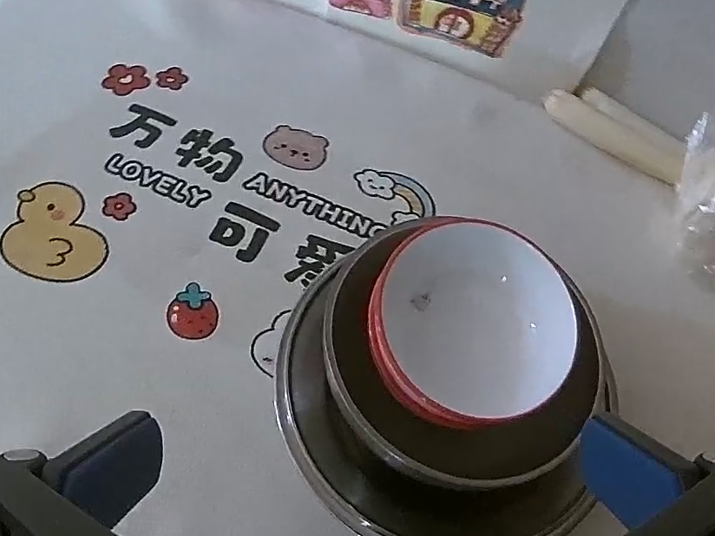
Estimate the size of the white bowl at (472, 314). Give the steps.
Physical span: about 9.0 cm
Edge pixels: (448, 223), (498, 420)
Apparent span = sqrt((498 - 448)^2 + (420 - 223)^2) = 203 px
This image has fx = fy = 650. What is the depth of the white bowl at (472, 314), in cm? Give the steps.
Depth = focal length * physical span / apparent span = 650 * 9.0 / 203 = 28.8 cm
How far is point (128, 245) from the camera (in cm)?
34.3
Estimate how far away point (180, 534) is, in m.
0.264
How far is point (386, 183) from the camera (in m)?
0.405
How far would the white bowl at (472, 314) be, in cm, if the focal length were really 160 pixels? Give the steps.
Depth = focal length * physical span / apparent span = 160 * 9.0 / 203 = 7.1 cm
